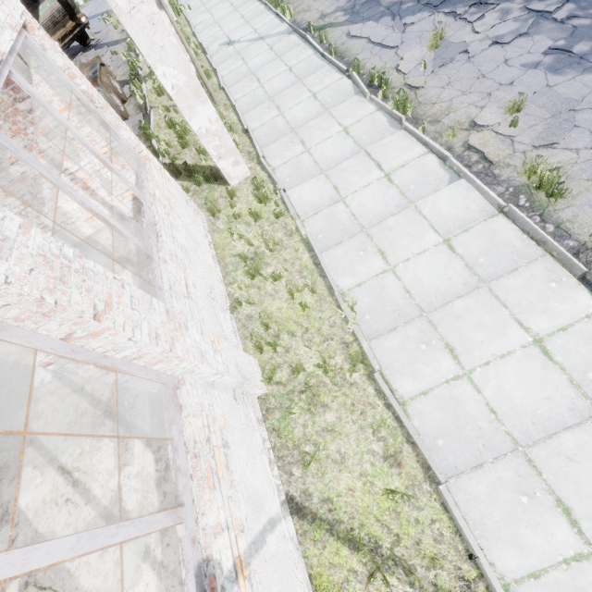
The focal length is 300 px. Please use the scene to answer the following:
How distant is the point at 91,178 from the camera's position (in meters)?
5.61

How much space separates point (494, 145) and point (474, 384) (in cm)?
451

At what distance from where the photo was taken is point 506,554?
3213 millimetres

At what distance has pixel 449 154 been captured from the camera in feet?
18.5

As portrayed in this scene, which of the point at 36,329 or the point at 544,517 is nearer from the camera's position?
the point at 36,329

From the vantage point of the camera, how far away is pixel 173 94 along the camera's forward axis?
5.66 m

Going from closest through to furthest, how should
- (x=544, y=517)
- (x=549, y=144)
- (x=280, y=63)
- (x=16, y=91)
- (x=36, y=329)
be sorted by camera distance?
(x=36, y=329) → (x=544, y=517) → (x=16, y=91) → (x=549, y=144) → (x=280, y=63)

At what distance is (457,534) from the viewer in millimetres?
3406

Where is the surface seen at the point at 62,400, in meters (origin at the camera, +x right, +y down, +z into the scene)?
(-3.65, 1.64, 4.62)

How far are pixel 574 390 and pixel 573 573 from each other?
1.87 meters

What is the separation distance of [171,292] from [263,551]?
3.11 meters

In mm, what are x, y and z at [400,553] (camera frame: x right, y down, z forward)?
(1237, 3036, 3488)

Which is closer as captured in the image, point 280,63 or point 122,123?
point 122,123

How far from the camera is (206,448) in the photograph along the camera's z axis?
3027 millimetres

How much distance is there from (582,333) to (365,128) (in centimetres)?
579

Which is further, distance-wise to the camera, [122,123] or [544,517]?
[122,123]

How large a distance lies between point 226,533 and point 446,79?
919 centimetres

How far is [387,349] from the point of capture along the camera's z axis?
4570 mm

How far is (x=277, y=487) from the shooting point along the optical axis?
4062mm

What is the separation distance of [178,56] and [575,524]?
864cm

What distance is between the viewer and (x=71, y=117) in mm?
4801

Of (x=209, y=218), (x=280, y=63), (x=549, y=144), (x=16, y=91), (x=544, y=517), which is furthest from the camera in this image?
(x=280, y=63)

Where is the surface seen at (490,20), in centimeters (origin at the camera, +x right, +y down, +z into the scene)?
(470, -664, 714)
